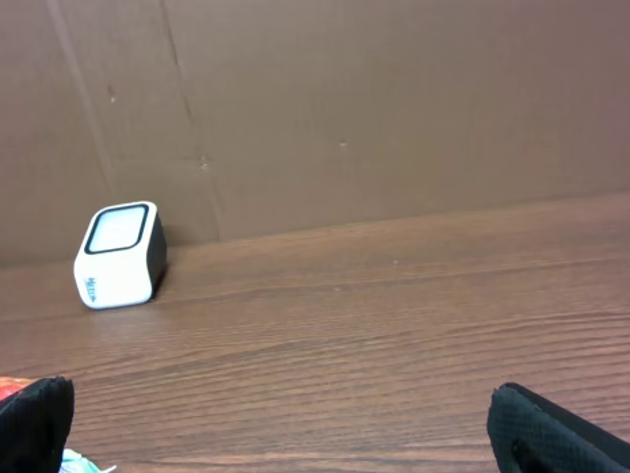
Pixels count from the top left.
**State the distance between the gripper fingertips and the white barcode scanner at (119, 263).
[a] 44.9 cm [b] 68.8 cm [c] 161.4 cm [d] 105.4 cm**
[a] 44.9 cm

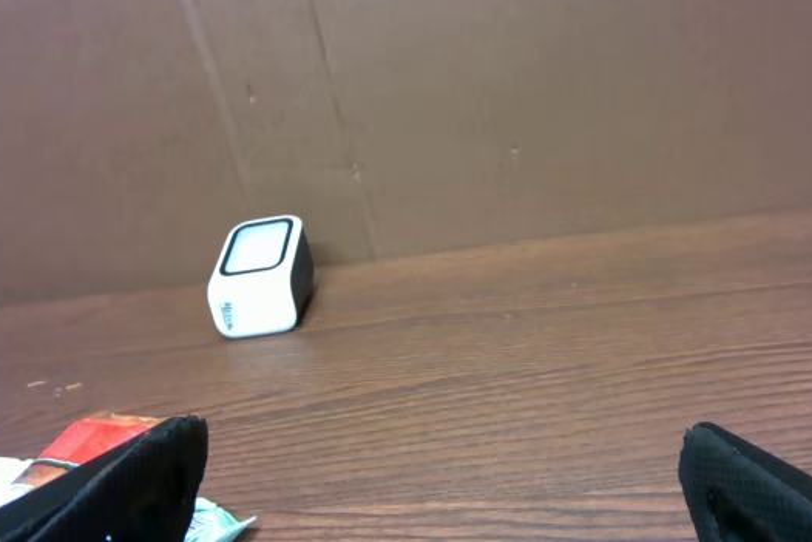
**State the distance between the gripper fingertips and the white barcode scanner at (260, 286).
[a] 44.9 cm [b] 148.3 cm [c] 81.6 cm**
[a] 44.9 cm

